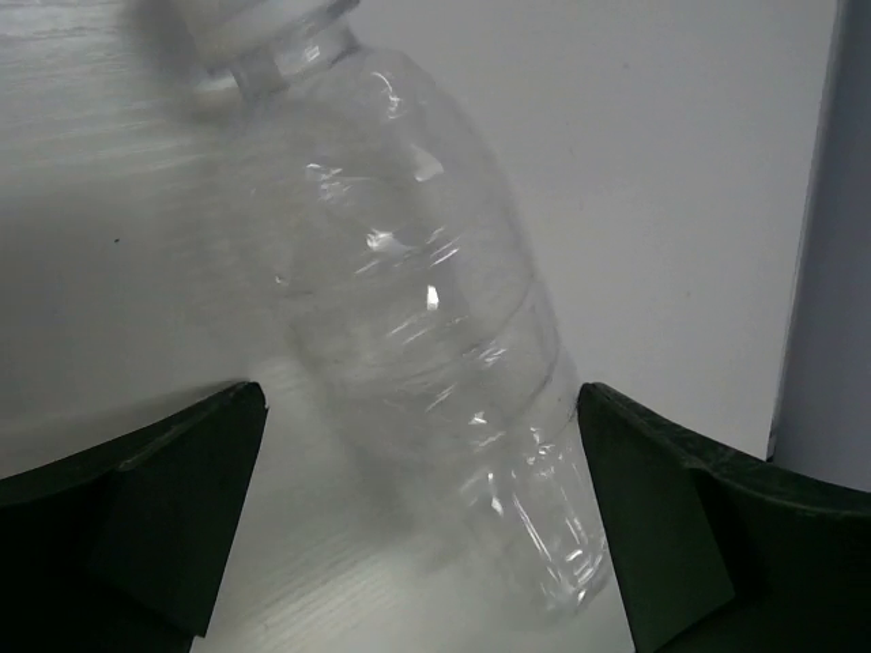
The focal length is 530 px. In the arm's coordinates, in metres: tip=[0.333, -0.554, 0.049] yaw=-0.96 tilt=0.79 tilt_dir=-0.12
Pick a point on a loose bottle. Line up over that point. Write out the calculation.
Loose bottle: at (436, 342)
Going straight down, the gripper lands at: (380, 366)
Offset right in the picture ≈ 0.021 m
Offset up in the picture ≈ 0.004 m
Picture right, in the arm's axes = (cos(yaw), sin(yaw)) = (cos(-0.96), sin(-0.96)) = (0.574, -0.819)
Picture up, in the arm's axes = (-sin(yaw), cos(yaw)) = (0.819, 0.574)
Move = offset right · picture right + offset up · picture up = 0.021 · (0.574, -0.819) + 0.004 · (0.819, 0.574) = (0.015, -0.015) m
Target = tip + move = (0.333, -0.554) + (0.015, -0.015) = (0.348, -0.569) m
Length of the move = √(0.015² + (-0.015)²) = 0.021 m
Lined up to begin with (within 0.02 m)? 0.021 ≥ 0.02, so no
